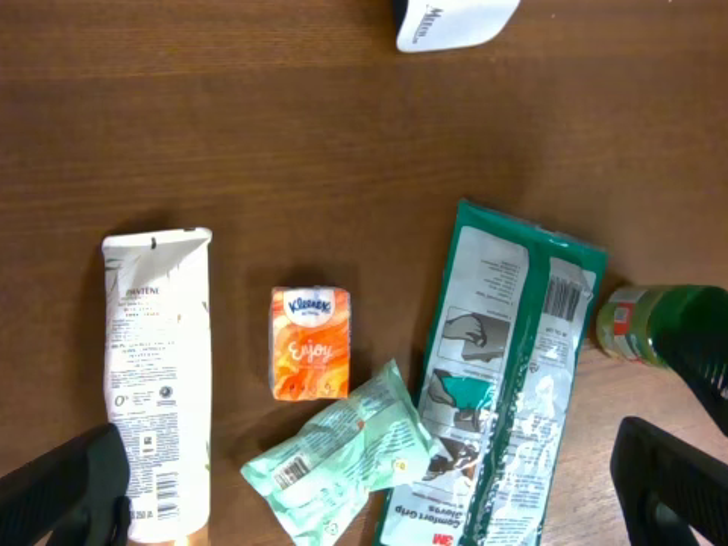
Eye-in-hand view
Input: The location of the small orange carton @ column 308, row 310: how do I move the soft light green packet @ column 360, row 452 there, using the camera's left/right, up/down and forward/back? In mm, please.
Output: 35 millimeters left, 96 millimeters up and 3 millimeters forward
Input: Is the white tube out of reach for the gripper fingertips if they can only go 600 millimeters in a straight line? (yes/no)
Output: no
